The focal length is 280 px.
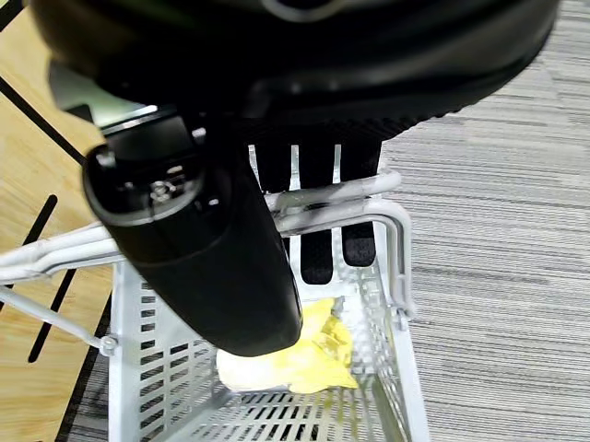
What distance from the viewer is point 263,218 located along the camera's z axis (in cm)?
7.1

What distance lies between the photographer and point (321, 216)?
0.328 feet

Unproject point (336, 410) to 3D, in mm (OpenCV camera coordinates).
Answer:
(47, 205, 318)

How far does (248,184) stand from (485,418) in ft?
2.177

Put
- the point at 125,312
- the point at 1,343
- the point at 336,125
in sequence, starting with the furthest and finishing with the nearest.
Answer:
the point at 1,343 → the point at 125,312 → the point at 336,125

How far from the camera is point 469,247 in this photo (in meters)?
0.655

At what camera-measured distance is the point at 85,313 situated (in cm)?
50.8

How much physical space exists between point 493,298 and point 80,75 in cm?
74.0

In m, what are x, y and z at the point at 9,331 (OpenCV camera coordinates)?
(-0.393, 0.139, 0.379)

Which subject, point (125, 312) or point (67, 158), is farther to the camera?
point (67, 158)

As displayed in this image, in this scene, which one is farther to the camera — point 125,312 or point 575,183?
point 575,183

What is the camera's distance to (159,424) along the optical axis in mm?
287

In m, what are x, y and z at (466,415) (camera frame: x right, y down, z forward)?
(0.313, 0.337, 0.505)

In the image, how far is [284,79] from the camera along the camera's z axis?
4.9 centimetres

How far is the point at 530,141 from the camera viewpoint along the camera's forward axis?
0.798 meters

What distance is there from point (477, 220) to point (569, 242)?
0.206 metres

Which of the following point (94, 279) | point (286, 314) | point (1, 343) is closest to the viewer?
point (286, 314)

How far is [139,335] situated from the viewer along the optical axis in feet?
0.890

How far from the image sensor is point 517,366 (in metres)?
0.538

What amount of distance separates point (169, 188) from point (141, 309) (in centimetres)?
26.3

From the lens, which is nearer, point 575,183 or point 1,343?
point 1,343

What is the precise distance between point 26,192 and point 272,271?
1.628 feet

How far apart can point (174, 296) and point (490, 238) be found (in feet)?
2.539
